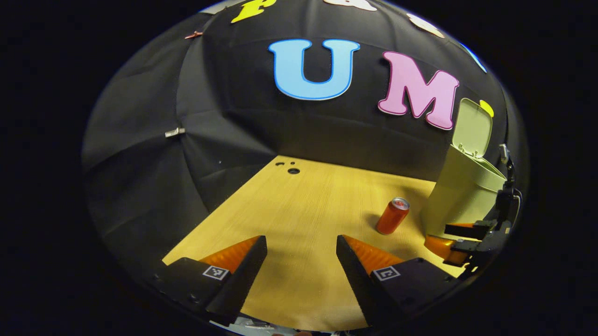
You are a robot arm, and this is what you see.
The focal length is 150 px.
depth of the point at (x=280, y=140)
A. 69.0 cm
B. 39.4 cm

A. 69.0 cm

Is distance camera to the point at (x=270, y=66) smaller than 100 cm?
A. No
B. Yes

B. Yes

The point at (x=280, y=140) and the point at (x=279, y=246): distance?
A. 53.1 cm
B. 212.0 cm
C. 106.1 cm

A. 53.1 cm

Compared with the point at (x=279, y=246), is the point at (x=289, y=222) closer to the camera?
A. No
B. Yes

A. No

